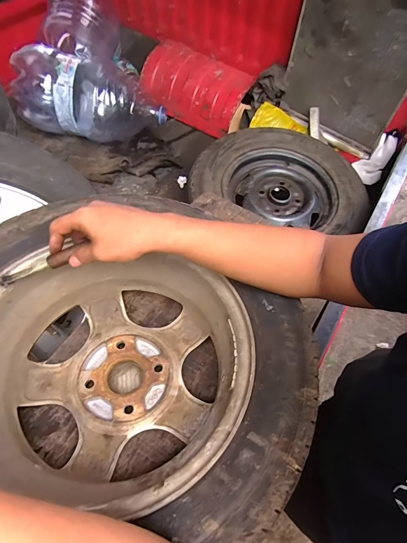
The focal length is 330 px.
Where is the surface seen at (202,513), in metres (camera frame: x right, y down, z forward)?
(0.000, 0.235, 0.302)

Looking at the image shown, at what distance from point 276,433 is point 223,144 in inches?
35.61

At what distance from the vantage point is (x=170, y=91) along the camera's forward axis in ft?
4.543

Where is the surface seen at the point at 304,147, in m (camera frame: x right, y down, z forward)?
(0.330, -0.391, 1.071)

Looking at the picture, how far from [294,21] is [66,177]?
0.948m

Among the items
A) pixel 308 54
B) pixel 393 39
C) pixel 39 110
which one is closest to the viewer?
pixel 393 39

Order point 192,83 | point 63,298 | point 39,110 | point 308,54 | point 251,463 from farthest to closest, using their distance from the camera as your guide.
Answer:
point 192,83
point 39,110
point 308,54
point 63,298
point 251,463

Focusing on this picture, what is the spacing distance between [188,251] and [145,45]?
56.16 inches

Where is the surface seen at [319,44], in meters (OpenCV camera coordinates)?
(0.358, -0.678, 1.033)

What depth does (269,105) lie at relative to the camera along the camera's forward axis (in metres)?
1.192

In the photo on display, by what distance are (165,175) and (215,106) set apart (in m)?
0.348

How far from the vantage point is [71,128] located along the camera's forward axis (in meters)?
1.163

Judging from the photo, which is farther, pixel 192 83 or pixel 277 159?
pixel 192 83

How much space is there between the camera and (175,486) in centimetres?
32.7

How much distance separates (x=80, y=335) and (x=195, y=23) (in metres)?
1.281

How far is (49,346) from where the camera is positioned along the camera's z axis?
705mm

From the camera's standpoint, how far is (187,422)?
472 millimetres

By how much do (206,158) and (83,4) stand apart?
764 mm

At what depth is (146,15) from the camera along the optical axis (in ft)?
4.619

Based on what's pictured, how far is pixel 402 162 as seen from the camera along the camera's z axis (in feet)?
2.877

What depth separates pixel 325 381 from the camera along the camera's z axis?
4.381 feet

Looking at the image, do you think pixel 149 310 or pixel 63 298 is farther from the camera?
pixel 149 310

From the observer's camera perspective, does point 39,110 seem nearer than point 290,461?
No
